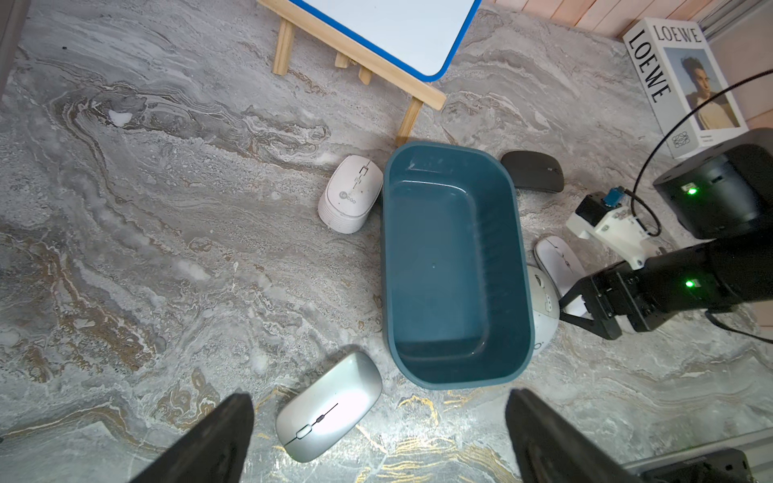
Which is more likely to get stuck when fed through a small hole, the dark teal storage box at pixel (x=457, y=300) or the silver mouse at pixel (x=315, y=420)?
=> The dark teal storage box.
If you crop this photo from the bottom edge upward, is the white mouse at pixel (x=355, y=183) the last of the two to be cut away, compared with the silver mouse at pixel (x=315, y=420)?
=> Yes.
